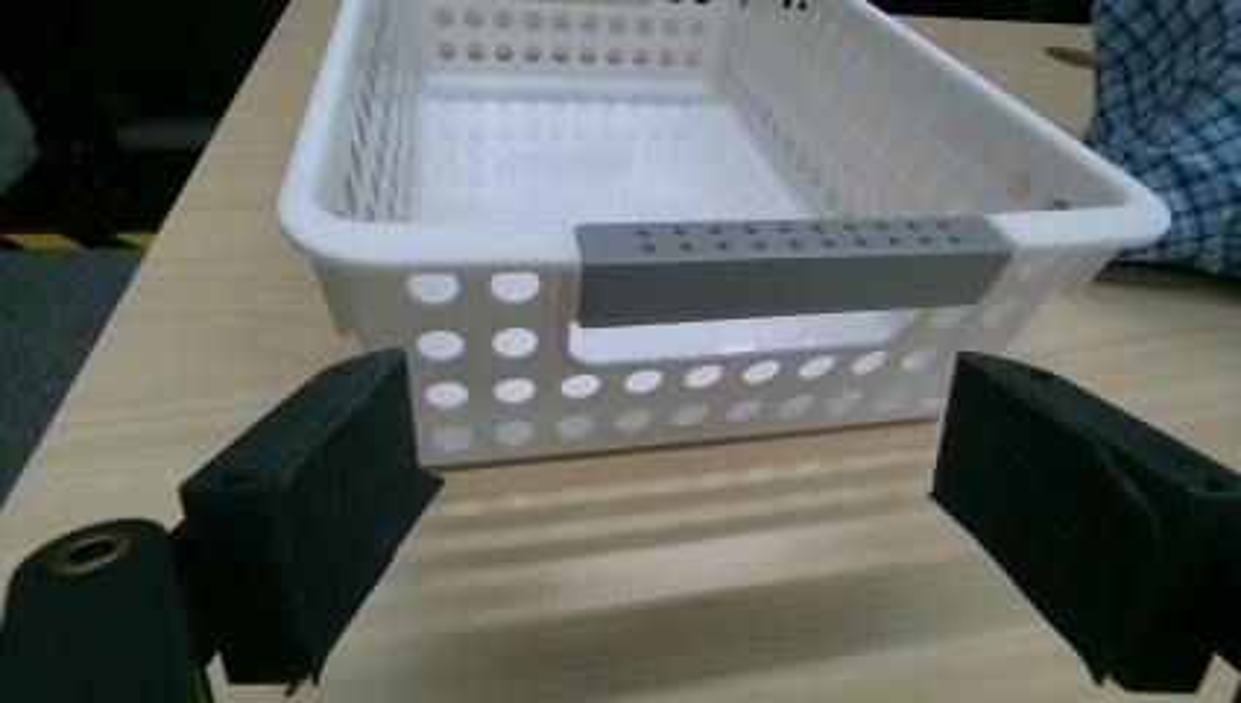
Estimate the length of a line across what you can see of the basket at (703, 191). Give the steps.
Actual size ~ 16.1 cm
Edge pixels: (285, 232), (1163, 232)
Apparent size = 1163 - 285 = 878 px
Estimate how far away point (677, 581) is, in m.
0.139
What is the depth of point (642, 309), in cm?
10.6
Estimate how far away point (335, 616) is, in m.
0.073
